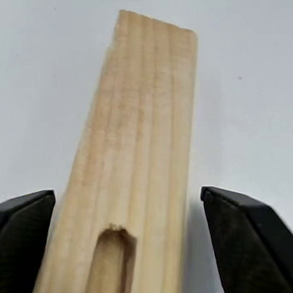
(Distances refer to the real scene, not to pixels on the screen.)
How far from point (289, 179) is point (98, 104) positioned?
84 millimetres

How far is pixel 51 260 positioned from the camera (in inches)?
2.60

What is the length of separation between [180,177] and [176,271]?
0.098 feet

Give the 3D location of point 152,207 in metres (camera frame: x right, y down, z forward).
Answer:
(0.002, 0.019, 0.078)

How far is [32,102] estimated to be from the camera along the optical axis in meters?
0.113

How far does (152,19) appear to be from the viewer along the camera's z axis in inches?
4.78

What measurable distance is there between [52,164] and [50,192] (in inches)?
0.61

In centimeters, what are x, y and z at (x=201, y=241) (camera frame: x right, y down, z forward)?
(2.2, 3.7, 9.7)

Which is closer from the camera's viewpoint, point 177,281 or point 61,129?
point 177,281

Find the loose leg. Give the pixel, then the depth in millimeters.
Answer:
(140, 105), 97 millimeters

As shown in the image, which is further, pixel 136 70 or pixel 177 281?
pixel 136 70

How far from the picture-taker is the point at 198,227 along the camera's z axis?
100mm

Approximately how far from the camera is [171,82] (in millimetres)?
107

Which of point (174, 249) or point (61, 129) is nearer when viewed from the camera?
point (174, 249)

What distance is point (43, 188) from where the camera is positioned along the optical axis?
0.098 metres

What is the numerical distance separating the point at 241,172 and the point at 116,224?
6.0 cm

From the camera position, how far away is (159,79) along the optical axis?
10.6 centimetres

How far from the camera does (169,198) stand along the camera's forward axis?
8.0 centimetres
